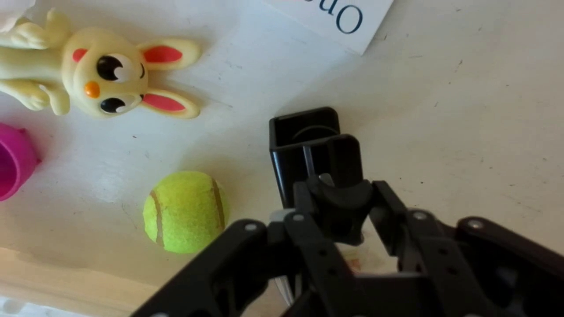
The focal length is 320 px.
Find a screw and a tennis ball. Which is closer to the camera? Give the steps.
Screw: at (474, 223), depth ≈ 11.9 cm
Tennis ball: at (187, 208), depth ≈ 22.0 cm
Compare the depths: 11.9 < 22.0
Answer: screw
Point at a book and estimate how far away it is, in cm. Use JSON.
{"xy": [345, 20], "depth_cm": 21.9}
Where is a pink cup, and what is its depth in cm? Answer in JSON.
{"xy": [18, 156], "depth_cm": 22.5}
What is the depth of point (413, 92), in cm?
25.3
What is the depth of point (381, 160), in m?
0.273
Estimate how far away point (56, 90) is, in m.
0.209
